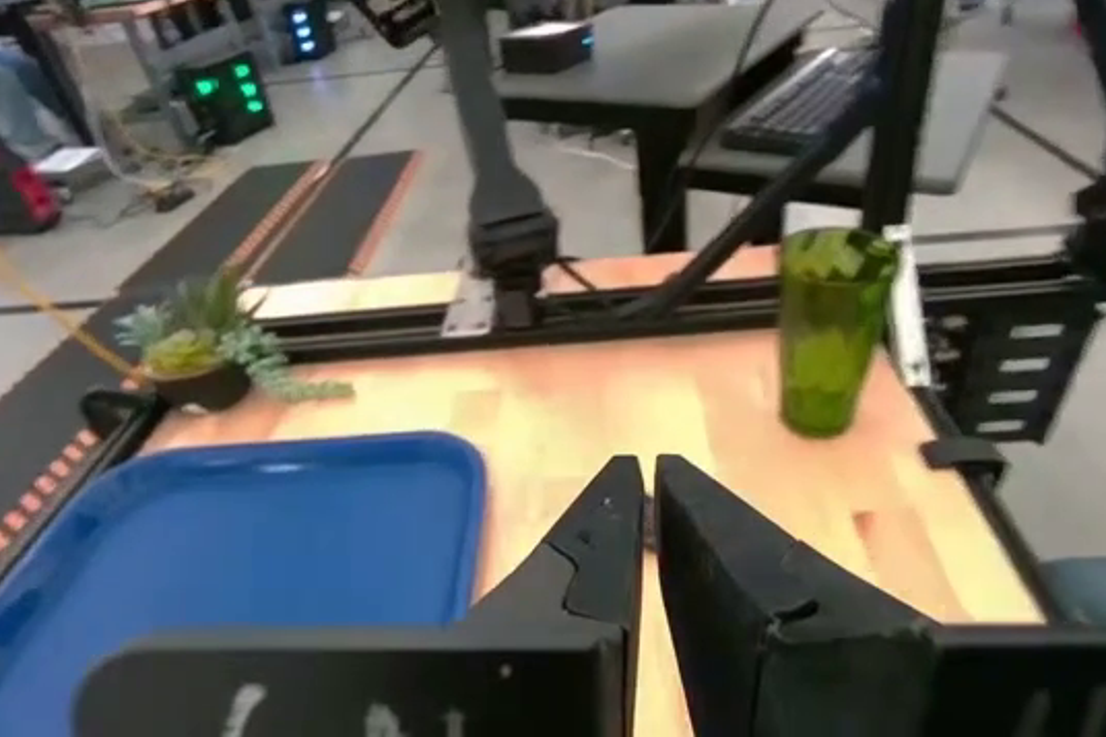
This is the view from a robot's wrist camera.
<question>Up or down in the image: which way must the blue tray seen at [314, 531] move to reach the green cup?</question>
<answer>up</answer>
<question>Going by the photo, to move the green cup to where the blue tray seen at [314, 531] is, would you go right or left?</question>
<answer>left</answer>
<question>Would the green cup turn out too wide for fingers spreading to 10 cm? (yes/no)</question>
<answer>no</answer>
